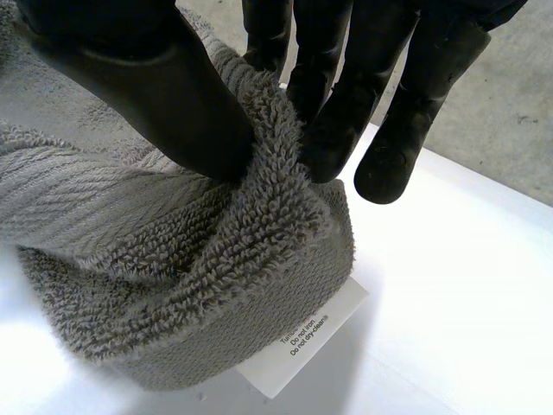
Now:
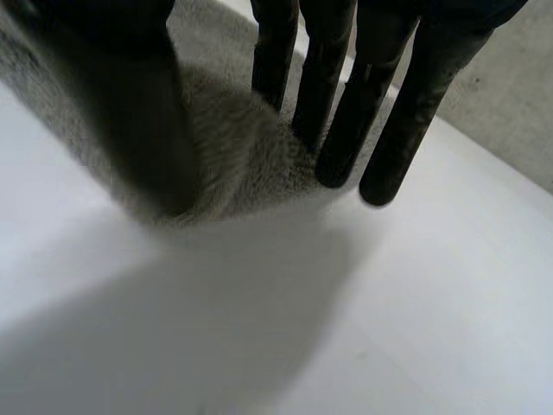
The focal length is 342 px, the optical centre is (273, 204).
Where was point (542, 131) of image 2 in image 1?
[461, 122]
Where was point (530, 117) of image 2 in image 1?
[448, 112]
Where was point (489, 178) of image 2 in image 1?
[425, 171]
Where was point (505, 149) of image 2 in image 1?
[435, 142]
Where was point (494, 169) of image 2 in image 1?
[428, 162]
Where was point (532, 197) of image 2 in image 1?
[464, 180]
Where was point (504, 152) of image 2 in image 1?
[435, 145]
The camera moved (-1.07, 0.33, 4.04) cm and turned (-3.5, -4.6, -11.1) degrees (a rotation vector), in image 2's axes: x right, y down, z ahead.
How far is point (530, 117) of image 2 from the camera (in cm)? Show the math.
Same point in image 1: (448, 112)
Lens distortion: small
Corrected for the turn = (448, 112) rotated by (3.5, 4.6, 11.1) degrees = (505, 125)
Shift in x = 505 - 530 = -25 px
Pixels from centre = 505 - 273 = 232 px
Depth = (focal length * move right - pixels from centre * move ahead) / shift = (342 * (-1.07) - 232 * 4.04) / (-25) = (-365.94 - 937.28) / (-25) = -1303.22 / (-25) = 52.1 cm
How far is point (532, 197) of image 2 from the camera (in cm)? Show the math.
Same point in image 1: (464, 180)
Lens distortion: small
Corrected for the turn = (464, 180) rotated by (3.5, 4.6, 11.1) degrees = (505, 199)
Shift in x = 505 - 532 = -27 px
Pixels from centre = 505 - 273 = 232 px
Depth = (focal length * move right - pixels from centre * move ahead) / shift = (342 * (-1.07) - 232 * 4.04) / (-27) = (-365.94 - 937.28) / (-27) = -1303.22 / (-27) = 48.3 cm
